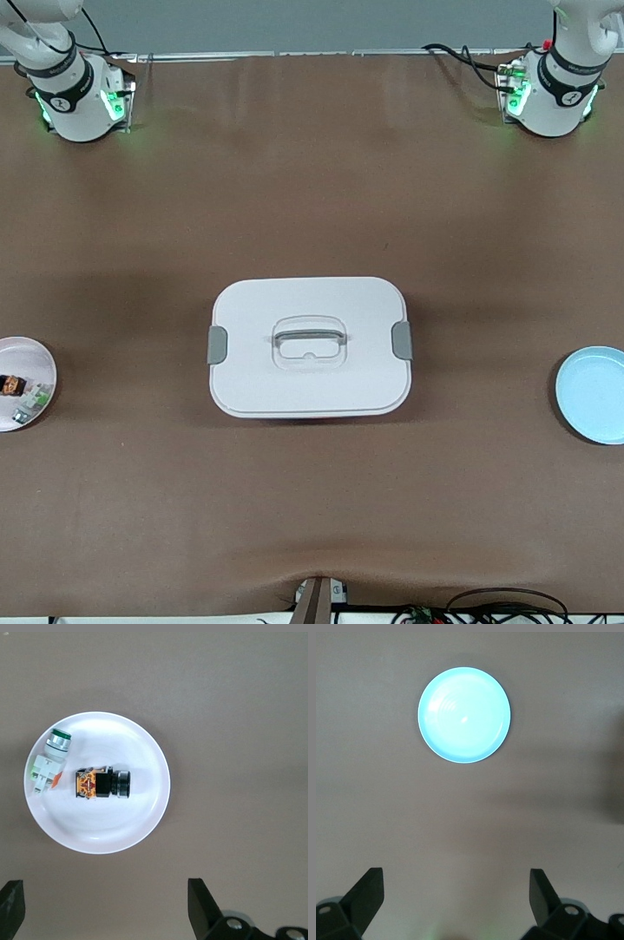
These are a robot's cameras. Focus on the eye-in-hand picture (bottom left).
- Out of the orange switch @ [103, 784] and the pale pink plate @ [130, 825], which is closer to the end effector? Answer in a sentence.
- Relative to the fingertips, the closer of the orange switch @ [103, 784] and the pale pink plate @ [130, 825] is the orange switch.
